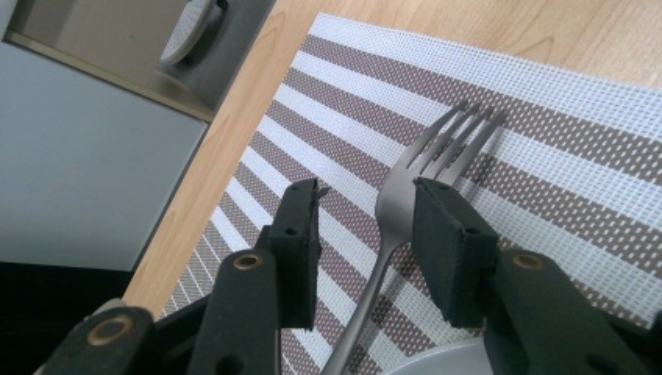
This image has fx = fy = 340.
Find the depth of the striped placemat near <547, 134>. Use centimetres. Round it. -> Maybe 11 centimetres.
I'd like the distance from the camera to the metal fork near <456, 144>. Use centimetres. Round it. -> Looks like 11 centimetres.
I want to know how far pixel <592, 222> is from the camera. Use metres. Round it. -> It's about 0.10 metres away.
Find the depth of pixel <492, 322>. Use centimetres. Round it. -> Estimated at 7 centimetres.
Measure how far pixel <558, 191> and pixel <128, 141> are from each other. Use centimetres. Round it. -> approx 133 centimetres
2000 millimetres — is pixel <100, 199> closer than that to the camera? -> Yes.
